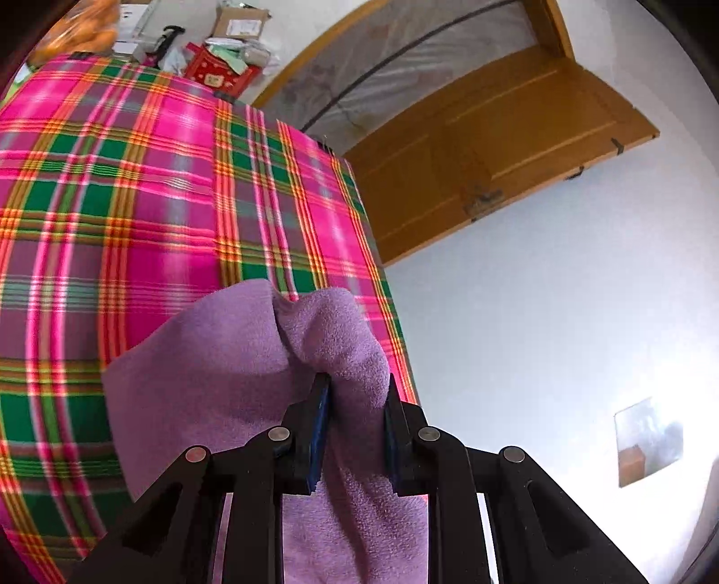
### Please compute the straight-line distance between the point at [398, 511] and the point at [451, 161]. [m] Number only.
1.428

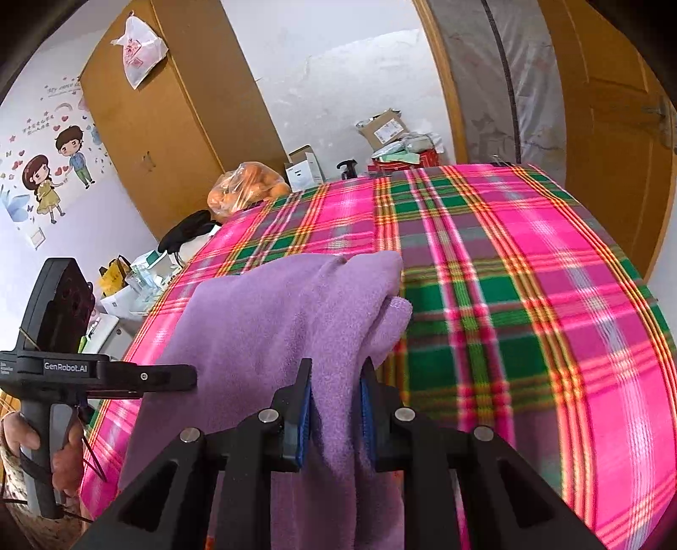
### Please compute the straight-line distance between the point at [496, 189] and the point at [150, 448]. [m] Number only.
0.528

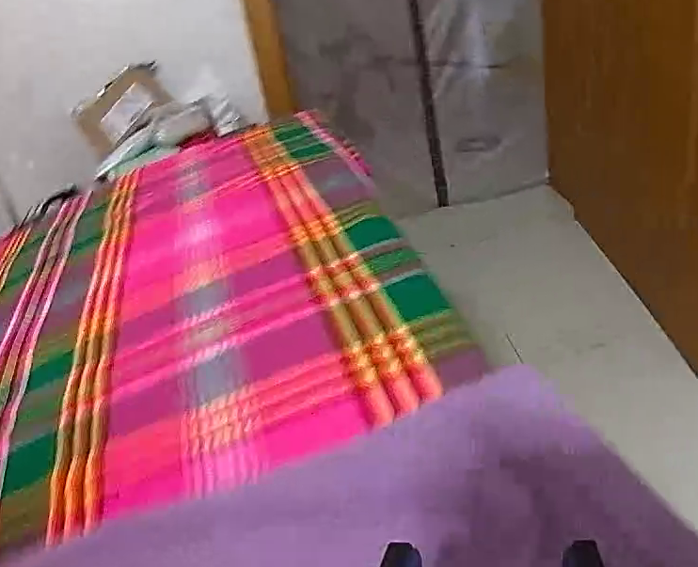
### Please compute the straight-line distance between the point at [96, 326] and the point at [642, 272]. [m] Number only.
1.262

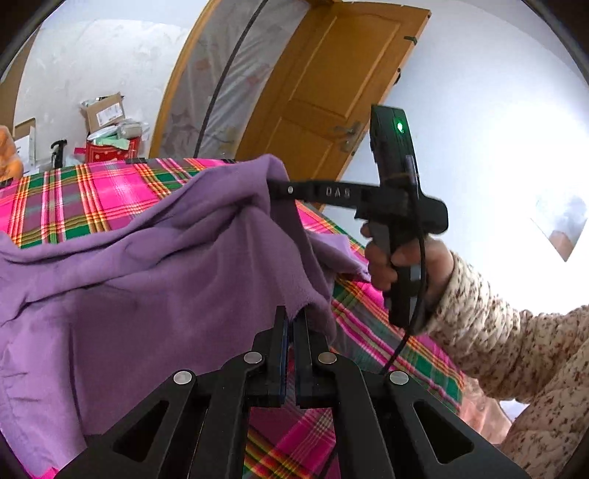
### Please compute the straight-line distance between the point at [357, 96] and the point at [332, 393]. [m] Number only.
1.336

